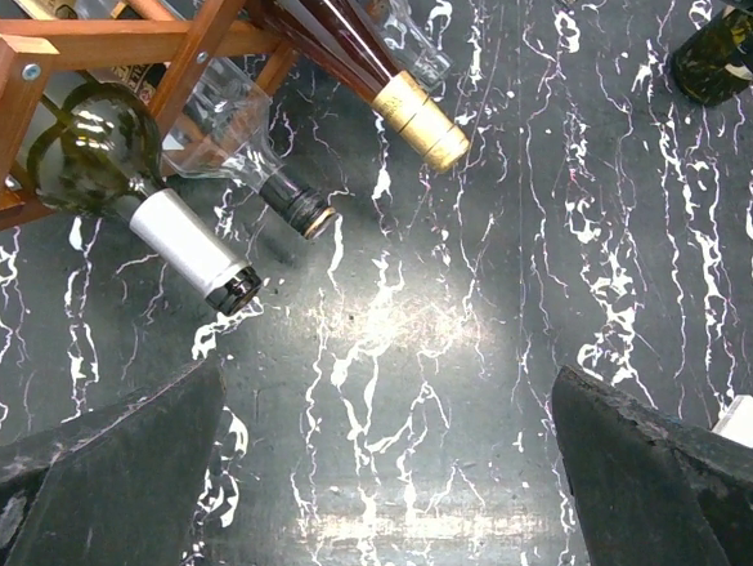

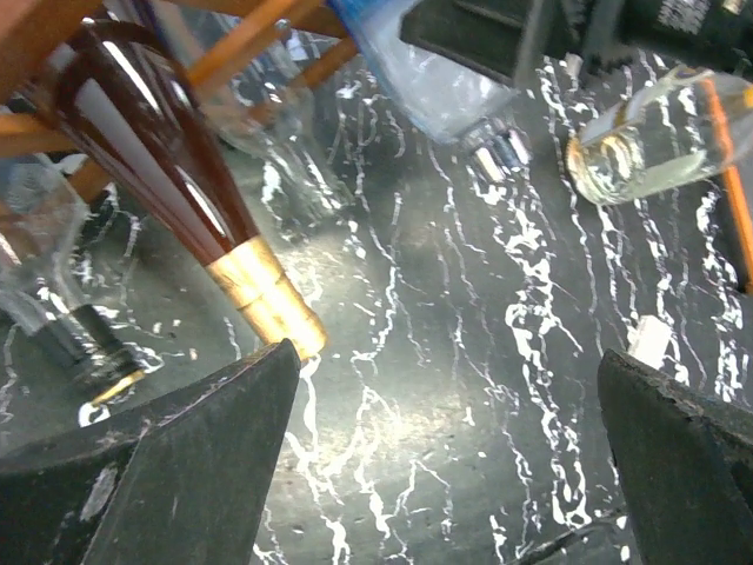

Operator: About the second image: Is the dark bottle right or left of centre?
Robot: left
